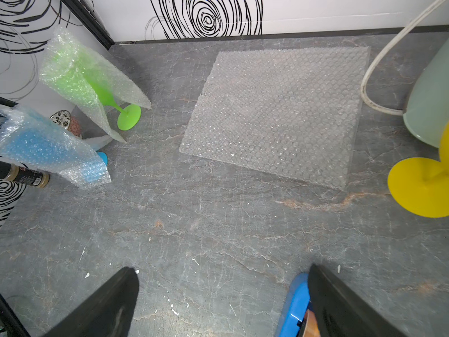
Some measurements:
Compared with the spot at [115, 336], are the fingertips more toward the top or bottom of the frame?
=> The fingertips are nearer the top of the frame than the spot at [115, 336].
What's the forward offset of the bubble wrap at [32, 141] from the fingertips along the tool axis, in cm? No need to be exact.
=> About 24 centimetres.
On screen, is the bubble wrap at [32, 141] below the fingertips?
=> No.
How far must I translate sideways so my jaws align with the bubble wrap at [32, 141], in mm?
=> Probably 328 millimetres left.
